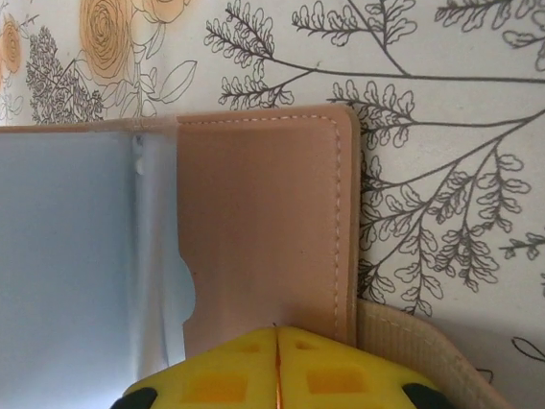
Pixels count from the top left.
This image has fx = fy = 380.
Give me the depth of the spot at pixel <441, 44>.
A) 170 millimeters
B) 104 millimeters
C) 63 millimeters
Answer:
C)
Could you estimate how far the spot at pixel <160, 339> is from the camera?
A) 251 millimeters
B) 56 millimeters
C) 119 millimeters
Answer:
C)
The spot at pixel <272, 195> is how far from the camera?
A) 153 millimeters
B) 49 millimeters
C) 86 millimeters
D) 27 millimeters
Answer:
C)
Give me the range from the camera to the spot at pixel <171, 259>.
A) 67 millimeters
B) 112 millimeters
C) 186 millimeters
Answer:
B)
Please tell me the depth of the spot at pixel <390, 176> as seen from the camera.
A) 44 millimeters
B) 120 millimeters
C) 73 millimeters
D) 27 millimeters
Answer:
C)
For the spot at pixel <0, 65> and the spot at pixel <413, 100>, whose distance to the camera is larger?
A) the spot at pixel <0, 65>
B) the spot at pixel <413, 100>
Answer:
A)
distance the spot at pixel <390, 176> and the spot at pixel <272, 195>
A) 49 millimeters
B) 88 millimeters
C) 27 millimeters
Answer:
C)
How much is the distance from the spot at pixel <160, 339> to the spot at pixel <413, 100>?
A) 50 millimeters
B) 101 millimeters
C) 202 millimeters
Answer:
B)
